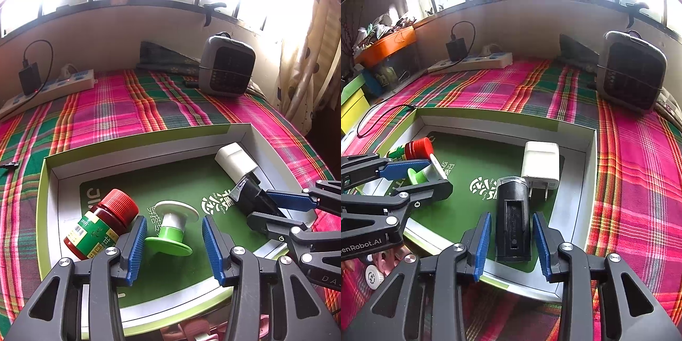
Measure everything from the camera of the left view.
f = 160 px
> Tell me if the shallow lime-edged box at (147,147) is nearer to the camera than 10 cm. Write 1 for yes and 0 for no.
0
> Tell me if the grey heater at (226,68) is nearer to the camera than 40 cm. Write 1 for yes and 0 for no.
1
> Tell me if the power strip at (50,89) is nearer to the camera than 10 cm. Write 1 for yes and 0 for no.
0
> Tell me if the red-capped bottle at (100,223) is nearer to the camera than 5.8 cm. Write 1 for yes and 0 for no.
0
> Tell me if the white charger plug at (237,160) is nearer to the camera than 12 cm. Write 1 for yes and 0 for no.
0
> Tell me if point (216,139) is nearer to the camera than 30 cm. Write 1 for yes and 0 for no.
1
